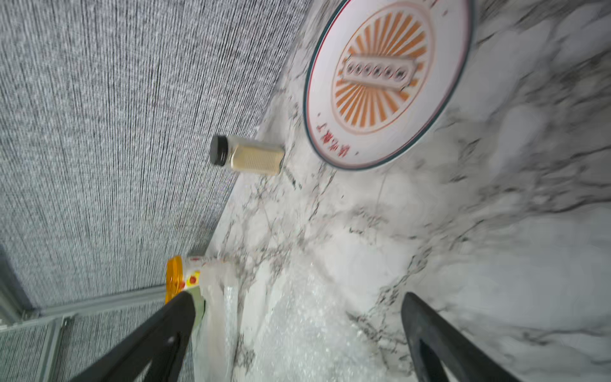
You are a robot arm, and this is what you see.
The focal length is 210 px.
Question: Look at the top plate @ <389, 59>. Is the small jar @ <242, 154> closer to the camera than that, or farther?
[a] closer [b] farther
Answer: b

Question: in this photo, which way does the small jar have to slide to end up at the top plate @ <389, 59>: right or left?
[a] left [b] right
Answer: b

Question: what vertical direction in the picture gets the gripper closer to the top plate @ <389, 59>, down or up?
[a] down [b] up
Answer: b

